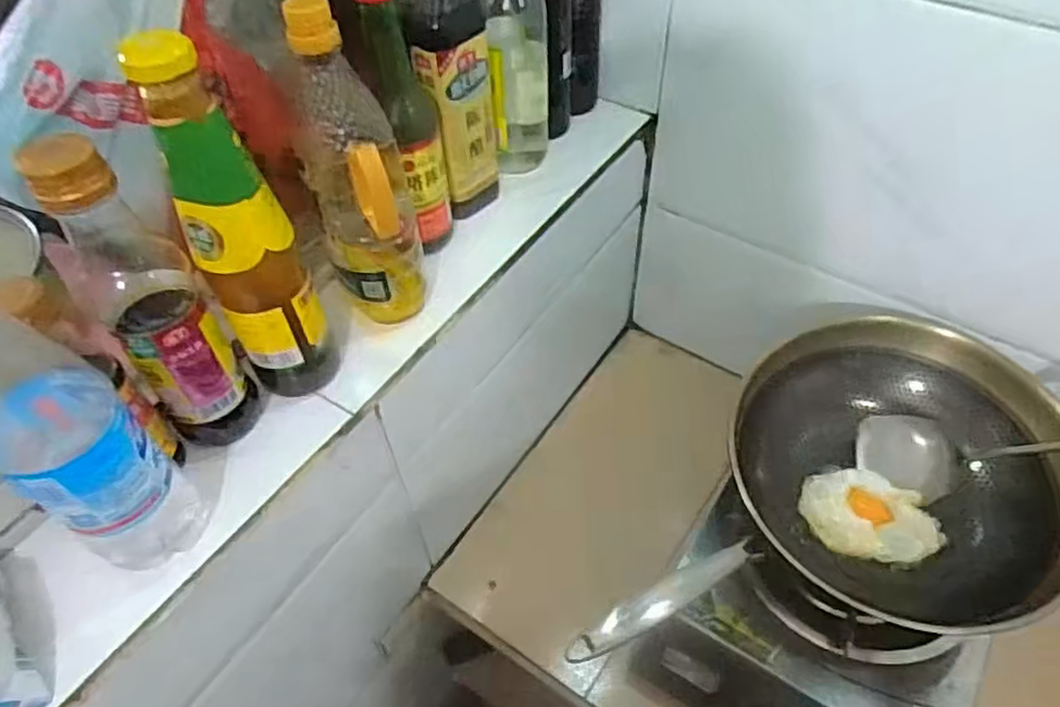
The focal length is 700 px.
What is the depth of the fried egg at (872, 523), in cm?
70.0
